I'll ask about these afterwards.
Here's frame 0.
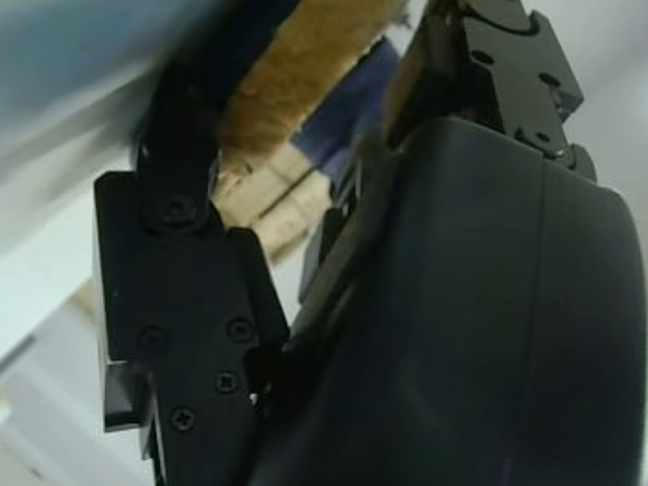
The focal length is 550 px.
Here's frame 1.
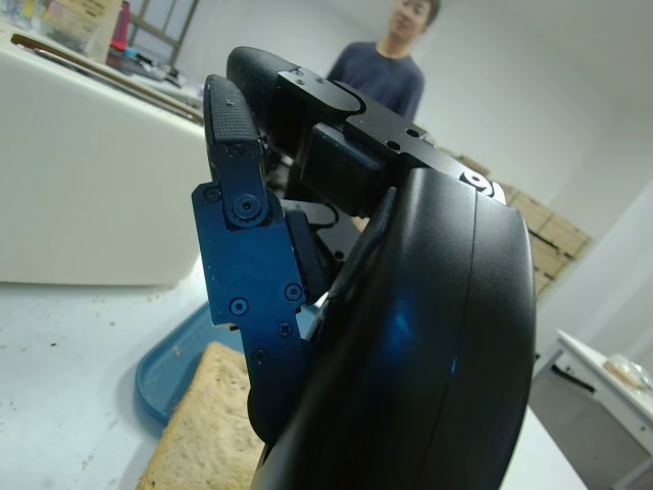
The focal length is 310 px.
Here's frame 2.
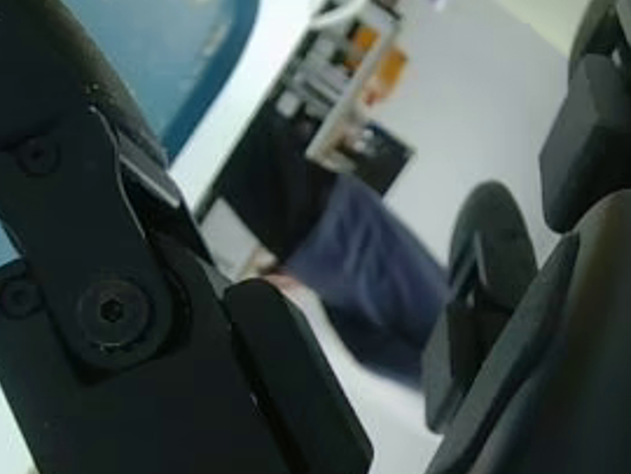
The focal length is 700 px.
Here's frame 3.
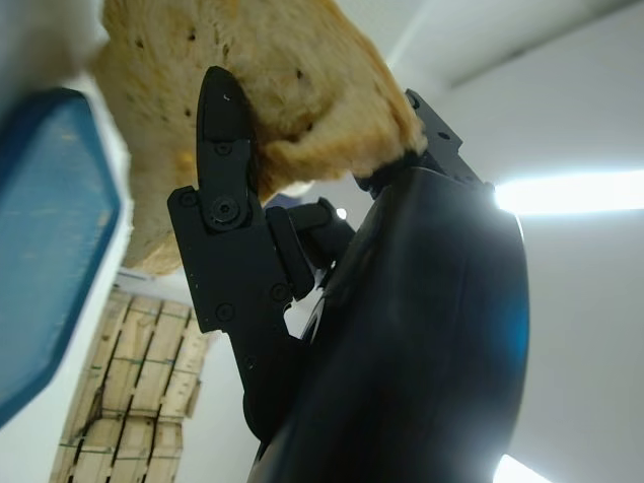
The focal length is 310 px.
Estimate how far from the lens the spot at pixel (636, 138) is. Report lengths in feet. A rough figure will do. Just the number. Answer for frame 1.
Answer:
9
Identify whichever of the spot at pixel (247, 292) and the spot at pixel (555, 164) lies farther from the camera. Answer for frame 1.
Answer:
spot at pixel (555, 164)
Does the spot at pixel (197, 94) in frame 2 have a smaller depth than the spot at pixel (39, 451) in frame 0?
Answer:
yes
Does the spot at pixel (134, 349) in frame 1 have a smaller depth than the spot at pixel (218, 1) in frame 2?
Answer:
yes
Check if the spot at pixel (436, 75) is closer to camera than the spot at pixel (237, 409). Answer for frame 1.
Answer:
no
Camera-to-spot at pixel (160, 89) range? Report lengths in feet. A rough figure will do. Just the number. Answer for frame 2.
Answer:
1
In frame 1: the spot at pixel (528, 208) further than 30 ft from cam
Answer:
no
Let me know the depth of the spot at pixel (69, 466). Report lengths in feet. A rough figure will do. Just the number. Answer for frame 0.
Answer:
13
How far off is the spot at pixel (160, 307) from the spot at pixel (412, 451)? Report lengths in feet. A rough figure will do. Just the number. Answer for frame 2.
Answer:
11
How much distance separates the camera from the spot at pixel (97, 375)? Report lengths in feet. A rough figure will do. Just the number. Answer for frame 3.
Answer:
9
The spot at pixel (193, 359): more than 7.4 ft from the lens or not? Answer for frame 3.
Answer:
yes
